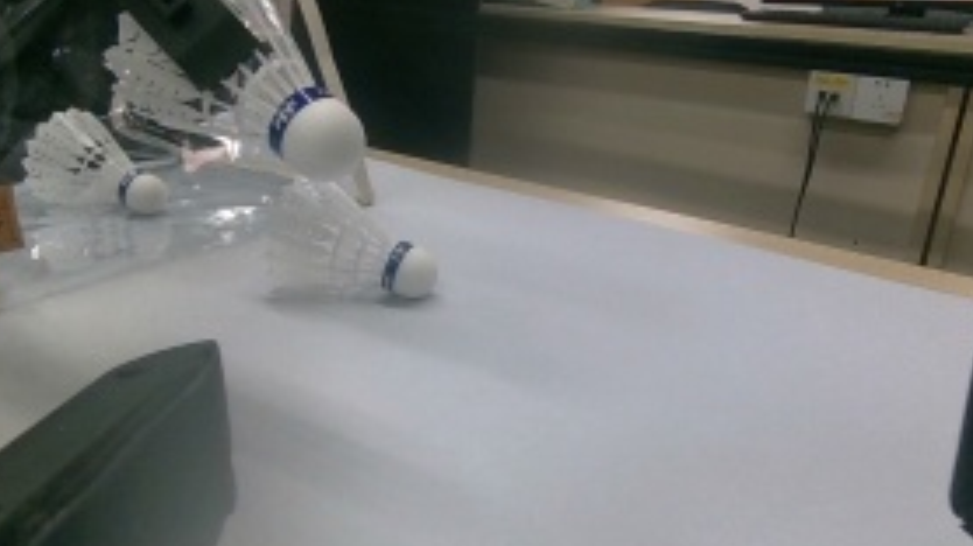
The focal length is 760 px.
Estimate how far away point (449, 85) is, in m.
1.222
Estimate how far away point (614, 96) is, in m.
1.419
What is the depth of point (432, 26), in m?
1.187
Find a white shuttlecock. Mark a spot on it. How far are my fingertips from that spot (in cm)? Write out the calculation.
Where the fingertips would meet: pixel (583, 376), depth ≈ 11.2 cm
White shuttlecock: pixel (78, 169), depth ≈ 38.6 cm
Ahead = object depth − fingertip depth = 38.6 − 11.2 = 27.4 cm
Right of the fingertips ≈ -23.6 cm
Down from the fingertips ≈ -8.5 cm
Straight-line distance = √(ahead² + right² + down²) = √(27.4² + (-23.6)² + (-8.5)²) = 37.1 cm
